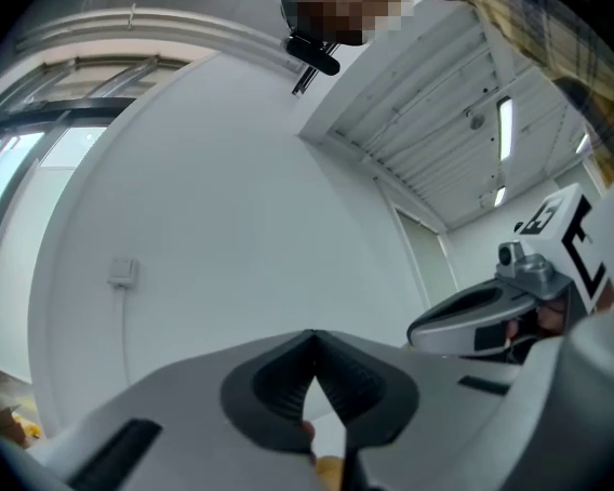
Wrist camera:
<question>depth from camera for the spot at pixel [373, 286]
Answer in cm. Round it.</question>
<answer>96 cm</answer>
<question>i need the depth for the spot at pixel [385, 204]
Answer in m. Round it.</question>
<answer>1.73 m</answer>
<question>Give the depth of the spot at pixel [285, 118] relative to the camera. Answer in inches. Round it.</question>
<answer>50 in</answer>
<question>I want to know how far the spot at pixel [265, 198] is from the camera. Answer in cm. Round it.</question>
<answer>76 cm</answer>
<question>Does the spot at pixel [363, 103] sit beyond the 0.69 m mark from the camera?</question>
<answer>yes</answer>
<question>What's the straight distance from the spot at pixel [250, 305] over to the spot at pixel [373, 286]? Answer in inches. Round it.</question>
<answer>30 in</answer>
